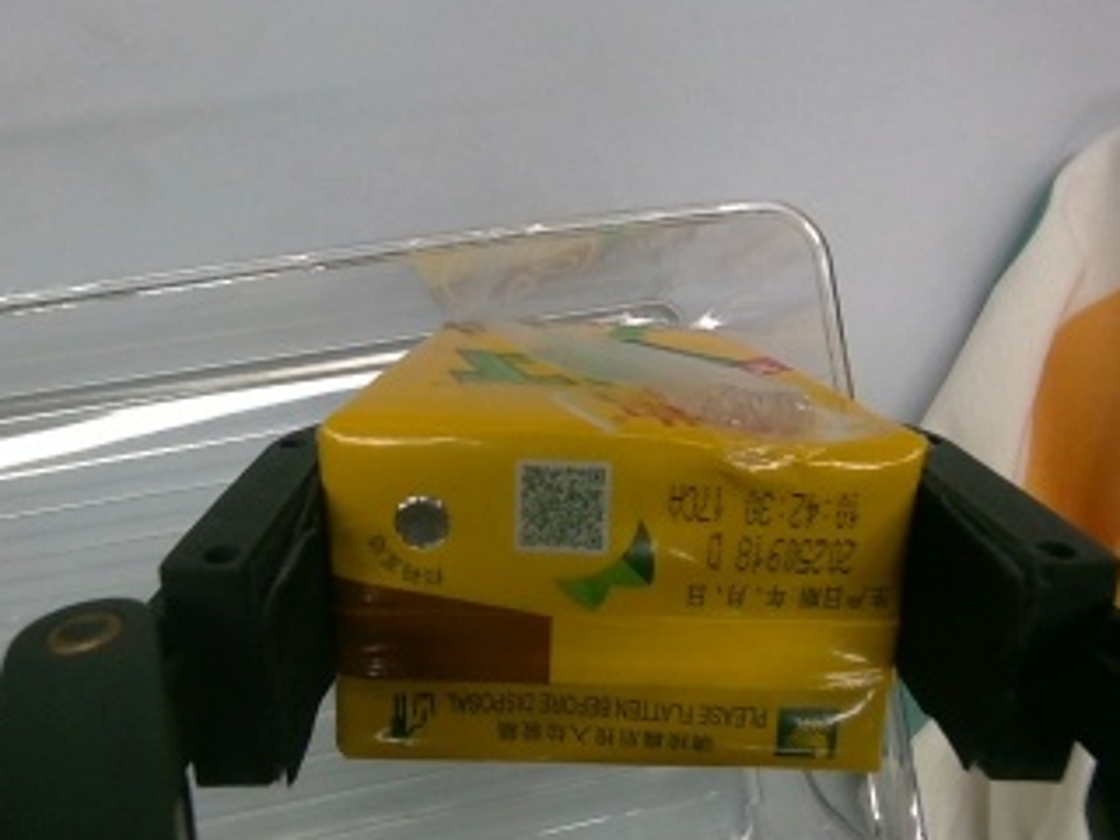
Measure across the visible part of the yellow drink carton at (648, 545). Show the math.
True span ≈ 5.7 cm
Edges: (331, 537), (901, 552)
Span in pixels = √((901 - 331)² + (552 - 537)²) = 570 px
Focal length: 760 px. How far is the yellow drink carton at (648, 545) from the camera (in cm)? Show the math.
Distance from the camera = focal length · true span / span in pixels = 760 · 5.7 / 570 = 7.6 cm
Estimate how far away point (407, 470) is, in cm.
7.3
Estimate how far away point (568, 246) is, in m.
0.20
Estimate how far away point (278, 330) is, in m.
0.19
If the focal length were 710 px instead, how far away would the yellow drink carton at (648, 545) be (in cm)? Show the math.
Distance from the camera = focal length · true span / span in pixels = 710 · 5.7 / 570 = 7.1 cm
